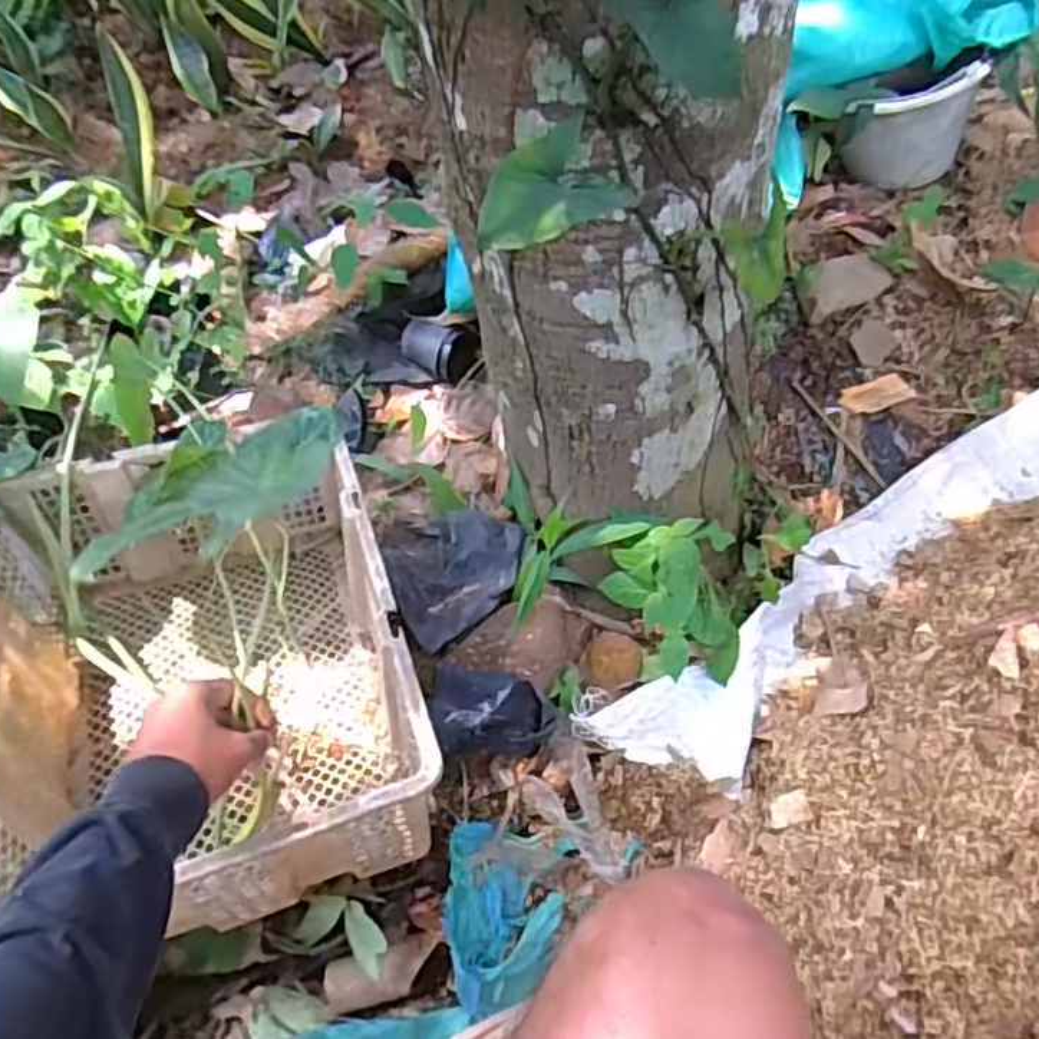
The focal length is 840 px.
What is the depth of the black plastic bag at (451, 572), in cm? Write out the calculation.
Endpoints: (378, 541), (524, 541)
Real span ≈ 16.9 cm
Apparent span = 524 − 378 = 146 px
Depth = focal length × real span / apparent span = 840 × 16.9 / 146 = 97.2 cm
